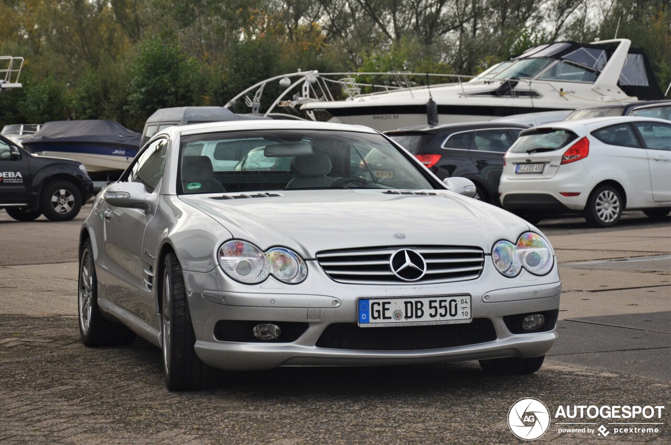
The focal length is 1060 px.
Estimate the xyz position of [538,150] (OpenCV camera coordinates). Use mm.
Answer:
(2991, -1054, 15602)

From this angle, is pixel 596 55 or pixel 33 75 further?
pixel 33 75

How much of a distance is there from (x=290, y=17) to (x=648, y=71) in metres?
28.9

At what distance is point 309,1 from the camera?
173ft

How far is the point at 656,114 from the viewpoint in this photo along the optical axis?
17859mm

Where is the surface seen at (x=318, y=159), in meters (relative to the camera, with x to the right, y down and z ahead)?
(-0.09, -0.36, 6.00)

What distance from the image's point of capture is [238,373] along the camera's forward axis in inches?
206

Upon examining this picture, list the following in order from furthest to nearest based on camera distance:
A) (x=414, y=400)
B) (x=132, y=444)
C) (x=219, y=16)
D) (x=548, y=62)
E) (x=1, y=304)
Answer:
1. (x=219, y=16)
2. (x=548, y=62)
3. (x=1, y=304)
4. (x=414, y=400)
5. (x=132, y=444)

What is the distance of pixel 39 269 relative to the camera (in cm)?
1188

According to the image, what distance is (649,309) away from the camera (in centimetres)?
771

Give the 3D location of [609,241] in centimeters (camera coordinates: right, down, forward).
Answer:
(348, 24, 1347)

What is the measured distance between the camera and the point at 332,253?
15.3 ft

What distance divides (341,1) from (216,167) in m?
46.6

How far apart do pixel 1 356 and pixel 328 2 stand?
47024 mm

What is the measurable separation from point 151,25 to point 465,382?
56.3m

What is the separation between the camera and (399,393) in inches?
193

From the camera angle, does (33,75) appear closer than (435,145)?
No

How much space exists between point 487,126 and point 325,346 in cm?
1324

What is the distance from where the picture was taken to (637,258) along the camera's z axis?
1134cm

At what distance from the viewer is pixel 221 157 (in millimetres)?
6004

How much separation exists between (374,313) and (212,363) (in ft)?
2.59

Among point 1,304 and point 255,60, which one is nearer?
point 1,304

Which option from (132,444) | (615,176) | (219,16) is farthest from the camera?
(219,16)
